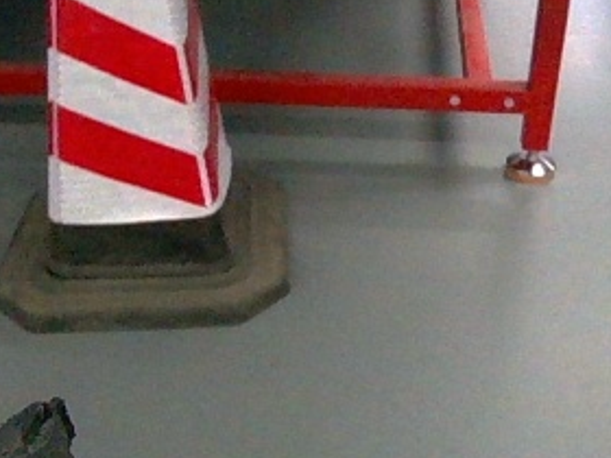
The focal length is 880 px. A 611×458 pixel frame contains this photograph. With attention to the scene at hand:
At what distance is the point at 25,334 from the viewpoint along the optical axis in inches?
41.23

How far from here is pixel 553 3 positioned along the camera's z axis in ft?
3.99

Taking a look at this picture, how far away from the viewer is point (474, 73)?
1.39 m

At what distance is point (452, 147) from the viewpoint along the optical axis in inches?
58.08

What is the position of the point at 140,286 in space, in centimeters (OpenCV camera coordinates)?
(-20.3, 7.1, 107.6)

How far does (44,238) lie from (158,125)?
262 mm

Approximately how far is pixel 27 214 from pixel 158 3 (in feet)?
1.35

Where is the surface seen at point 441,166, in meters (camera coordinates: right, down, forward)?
(0.220, -0.102, 1.410)

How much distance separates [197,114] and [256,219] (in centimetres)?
21.6

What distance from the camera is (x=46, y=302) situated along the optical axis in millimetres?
1057

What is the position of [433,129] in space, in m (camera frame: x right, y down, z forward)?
(0.225, -0.177, 1.538)

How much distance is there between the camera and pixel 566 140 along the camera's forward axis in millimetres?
1497

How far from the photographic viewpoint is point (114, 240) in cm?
108.9

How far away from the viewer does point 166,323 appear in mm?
1056

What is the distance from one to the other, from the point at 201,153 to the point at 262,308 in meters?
0.20

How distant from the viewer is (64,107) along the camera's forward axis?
3.284ft
